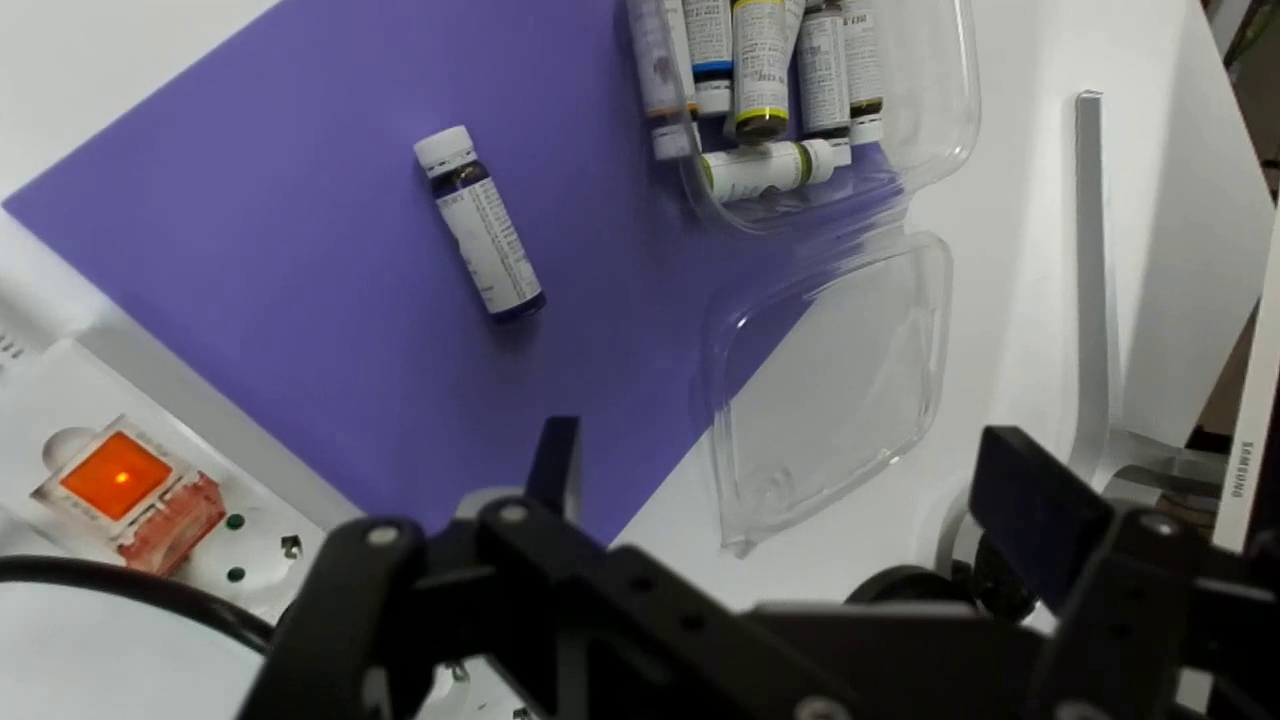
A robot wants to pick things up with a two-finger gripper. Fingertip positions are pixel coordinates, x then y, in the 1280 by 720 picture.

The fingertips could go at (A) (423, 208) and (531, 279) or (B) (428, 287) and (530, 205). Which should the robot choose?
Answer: B

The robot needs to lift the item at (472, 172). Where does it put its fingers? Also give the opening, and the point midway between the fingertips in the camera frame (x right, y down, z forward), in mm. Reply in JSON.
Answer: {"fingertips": [[425, 252], [519, 210]], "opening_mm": 44, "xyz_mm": [-70, -55, 303]}

